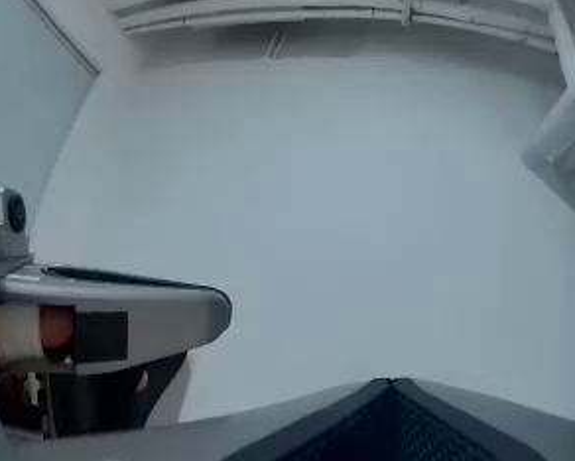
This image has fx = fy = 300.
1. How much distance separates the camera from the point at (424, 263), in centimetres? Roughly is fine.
115 centimetres
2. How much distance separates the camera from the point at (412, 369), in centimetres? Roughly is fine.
105 centimetres
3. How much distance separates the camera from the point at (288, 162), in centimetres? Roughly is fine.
150 centimetres
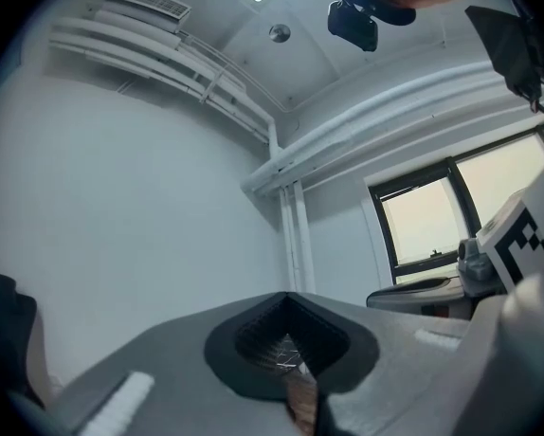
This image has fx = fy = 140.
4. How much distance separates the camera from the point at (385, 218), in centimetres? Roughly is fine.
113 centimetres
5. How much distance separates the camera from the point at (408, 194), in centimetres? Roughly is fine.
102 centimetres
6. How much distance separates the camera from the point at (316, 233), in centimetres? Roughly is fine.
135 centimetres
